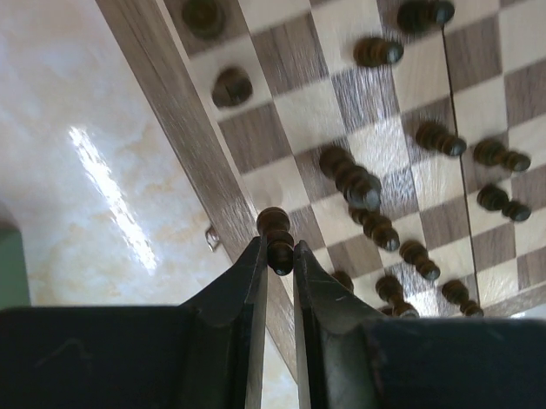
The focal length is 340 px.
| pixel (89, 295) minus pixel (73, 155) depth | 3.8 centimetres |
| the dark pawn at (274, 226)–pixel (525, 164) distance | 12.9 centimetres |
| the dark pawn at (274, 226) or pixel (465, 246) in front | The dark pawn at (274, 226) |
| farther from camera (pixel (216, 185) vs pixel (432, 295)) | Pixel (432, 295) |
